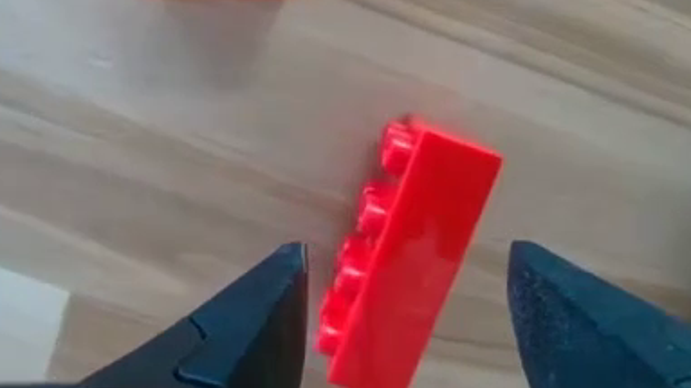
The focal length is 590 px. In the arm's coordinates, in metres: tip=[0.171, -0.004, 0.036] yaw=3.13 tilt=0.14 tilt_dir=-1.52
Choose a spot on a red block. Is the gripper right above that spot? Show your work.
Red block: at (410, 264)
Where the gripper would land: (407, 227)
Error right in the picture ~ 0.001 m
Error up in the picture ~ -0.009 m
Picture right, in the arm's axes = (cos(yaw), sin(yaw)) = (cos(3.13), sin(3.13)) = (-1.000, 0.012)
Picture up, in the arm's axes = (-sin(yaw), cos(yaw)) = (-0.012, -1.000)
Move = error right * picture right + error up * picture up = 0.001 * (-1.000, 0.012) + (-0.009) * (-0.012, -1.000) = (-0.001, 0.009) m
New position = tip + move = (0.171, -0.004) + (-0.001, 0.009) = (0.170, 0.005) m
Length of the move = sqrt((-0.001)**2 + 0.009**2) = 0.009 m
Lined up (within 0.02 m)? 0.009 < 0.02, so yes
